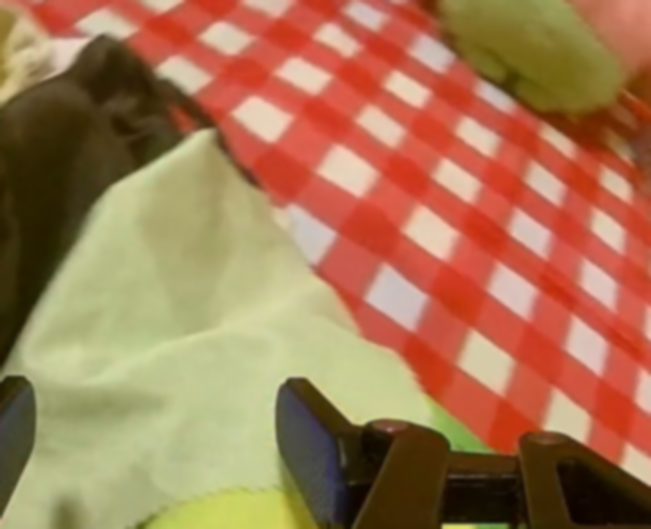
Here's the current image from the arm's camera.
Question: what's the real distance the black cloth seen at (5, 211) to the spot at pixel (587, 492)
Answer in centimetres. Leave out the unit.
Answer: 16.3

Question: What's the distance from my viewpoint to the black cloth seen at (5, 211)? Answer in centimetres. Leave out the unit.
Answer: 18.3

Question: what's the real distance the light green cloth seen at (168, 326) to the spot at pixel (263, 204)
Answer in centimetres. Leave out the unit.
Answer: 7.1

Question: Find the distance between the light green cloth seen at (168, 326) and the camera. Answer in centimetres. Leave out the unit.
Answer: 20.8

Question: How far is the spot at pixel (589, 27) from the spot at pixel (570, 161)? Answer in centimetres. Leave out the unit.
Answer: 9.3

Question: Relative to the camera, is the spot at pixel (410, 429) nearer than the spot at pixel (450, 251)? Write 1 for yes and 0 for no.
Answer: 1

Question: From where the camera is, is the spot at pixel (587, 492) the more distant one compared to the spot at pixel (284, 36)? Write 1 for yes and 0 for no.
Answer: 0

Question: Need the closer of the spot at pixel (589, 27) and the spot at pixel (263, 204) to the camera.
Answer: spot at pixel (263, 204)

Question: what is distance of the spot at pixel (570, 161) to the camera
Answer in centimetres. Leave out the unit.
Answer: 48.2

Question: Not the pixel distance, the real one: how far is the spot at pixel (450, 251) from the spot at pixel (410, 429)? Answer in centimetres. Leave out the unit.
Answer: 28.1

